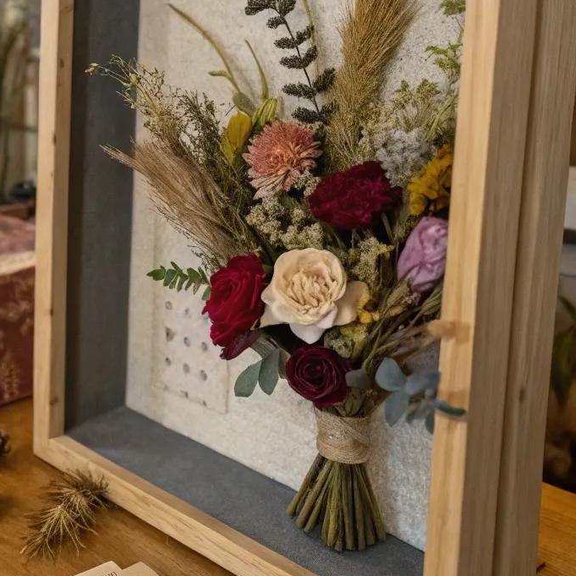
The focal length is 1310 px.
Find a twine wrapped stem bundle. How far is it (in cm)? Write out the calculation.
Location: (340, 485)
Opposite edges: (336, 414), (341, 551)
Size in pixels = √((341 - 336)² + (551 - 414)²) = 137 px
Real size ≈ 7.8 cm
Distance = focal length · real size / size in pixels = 1310 · 7.8 / 137 = 74.6 cm
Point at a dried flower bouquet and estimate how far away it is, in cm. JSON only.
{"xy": [318, 223], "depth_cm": 71.7}
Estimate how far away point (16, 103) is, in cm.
151.8
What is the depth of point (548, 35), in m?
0.659
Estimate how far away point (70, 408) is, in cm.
89.7
